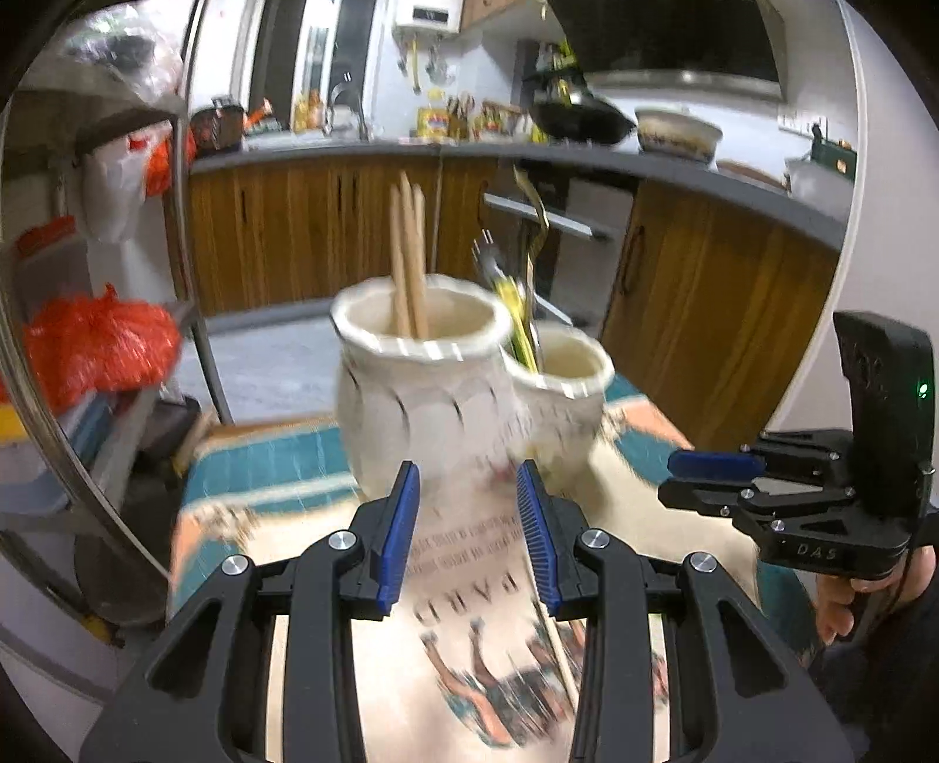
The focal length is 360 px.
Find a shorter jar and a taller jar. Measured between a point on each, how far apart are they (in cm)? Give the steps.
Shorter jar: pixel (558, 399), depth ≈ 19.4 cm
Taller jar: pixel (420, 388), depth ≈ 14.8 cm
Difference in the image plane ≈ 7.0 cm
Depth difference = 19.4 − 14.8 = 4.6 cm
Straight-line distance = √(difference in the image plane² + depth difference²) = √(7.0² + 4.6²) = 8.4 cm
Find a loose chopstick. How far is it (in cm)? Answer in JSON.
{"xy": [558, 652], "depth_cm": 15.2}
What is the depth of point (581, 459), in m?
0.224
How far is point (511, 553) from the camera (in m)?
0.207
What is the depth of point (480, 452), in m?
0.174
